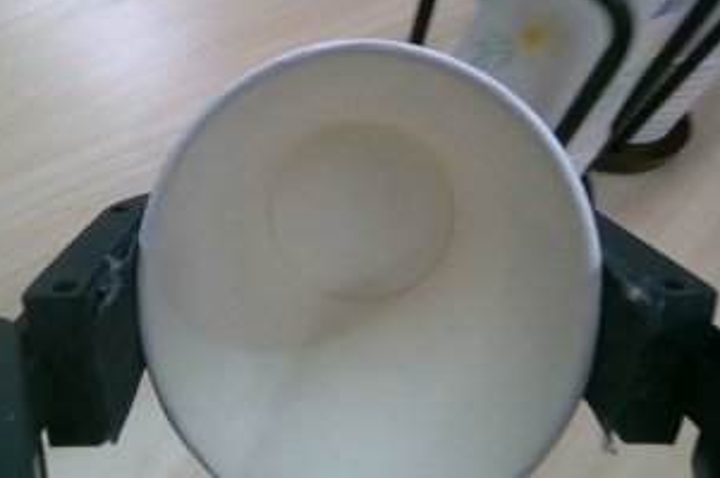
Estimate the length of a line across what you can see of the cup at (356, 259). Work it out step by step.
Actual size ≈ 6.9 cm
Opposite edges: (139, 259), (599, 259)
Size in the image = 599 - 139 = 460 px
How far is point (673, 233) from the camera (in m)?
0.249
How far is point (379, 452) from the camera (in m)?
0.084
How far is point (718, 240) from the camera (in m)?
0.249
